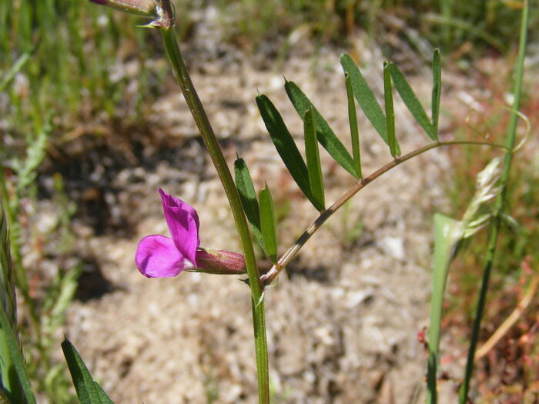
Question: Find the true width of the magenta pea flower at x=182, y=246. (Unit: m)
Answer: 0.012 m

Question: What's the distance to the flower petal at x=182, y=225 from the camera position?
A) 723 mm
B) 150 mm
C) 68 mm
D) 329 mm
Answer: B

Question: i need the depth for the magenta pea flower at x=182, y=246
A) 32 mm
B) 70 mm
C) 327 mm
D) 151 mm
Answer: D

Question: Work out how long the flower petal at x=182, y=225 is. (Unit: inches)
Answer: 0.5 in

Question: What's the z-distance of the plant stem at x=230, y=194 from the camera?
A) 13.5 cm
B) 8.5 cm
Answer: A

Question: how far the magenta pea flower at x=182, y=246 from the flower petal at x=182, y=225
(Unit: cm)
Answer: 0.4 cm

